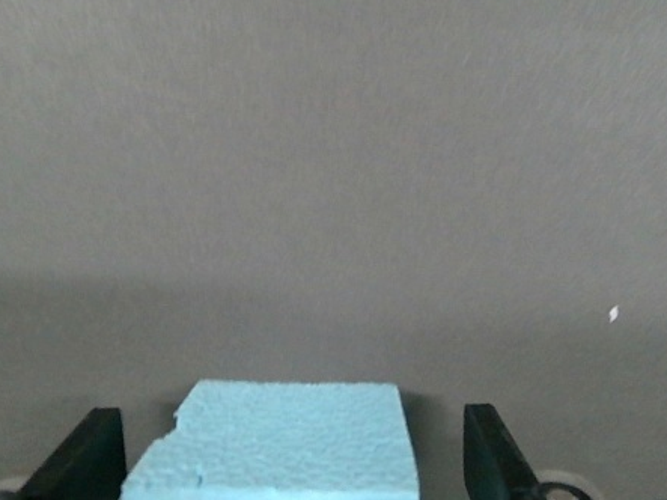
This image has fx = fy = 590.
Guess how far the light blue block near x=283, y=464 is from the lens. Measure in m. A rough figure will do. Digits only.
0.13

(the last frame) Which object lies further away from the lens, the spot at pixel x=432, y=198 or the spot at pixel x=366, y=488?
spot at pixel x=432, y=198

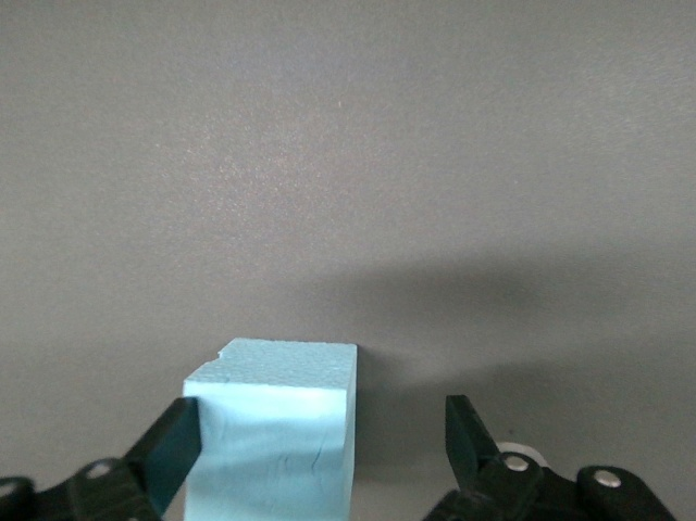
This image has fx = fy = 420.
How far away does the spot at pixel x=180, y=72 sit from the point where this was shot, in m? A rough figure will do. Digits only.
0.19

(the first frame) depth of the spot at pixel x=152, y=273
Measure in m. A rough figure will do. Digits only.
0.17

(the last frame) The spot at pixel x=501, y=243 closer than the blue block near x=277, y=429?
no

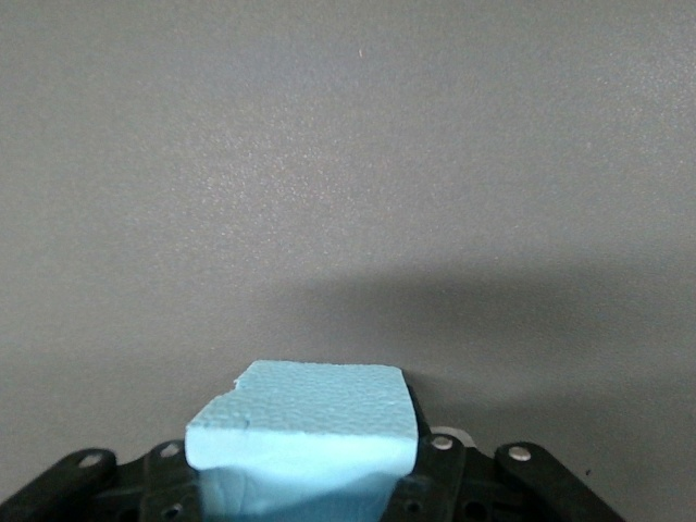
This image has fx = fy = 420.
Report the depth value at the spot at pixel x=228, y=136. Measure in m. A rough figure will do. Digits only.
0.15

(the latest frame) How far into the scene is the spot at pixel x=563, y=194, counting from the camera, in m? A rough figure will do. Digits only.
0.14

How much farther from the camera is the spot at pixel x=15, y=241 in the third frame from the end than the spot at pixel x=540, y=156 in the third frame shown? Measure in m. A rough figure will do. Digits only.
0.02

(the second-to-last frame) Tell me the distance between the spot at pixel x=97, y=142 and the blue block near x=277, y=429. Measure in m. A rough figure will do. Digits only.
0.16

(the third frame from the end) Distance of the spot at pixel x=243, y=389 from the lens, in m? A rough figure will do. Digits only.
0.17

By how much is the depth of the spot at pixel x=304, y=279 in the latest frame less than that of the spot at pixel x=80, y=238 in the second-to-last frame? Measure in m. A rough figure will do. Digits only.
0.05

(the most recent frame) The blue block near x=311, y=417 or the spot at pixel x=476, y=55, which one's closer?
blue block near x=311, y=417

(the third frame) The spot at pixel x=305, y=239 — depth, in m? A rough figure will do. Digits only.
0.15

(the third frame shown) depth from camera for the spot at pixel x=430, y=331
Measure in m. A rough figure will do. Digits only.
0.15

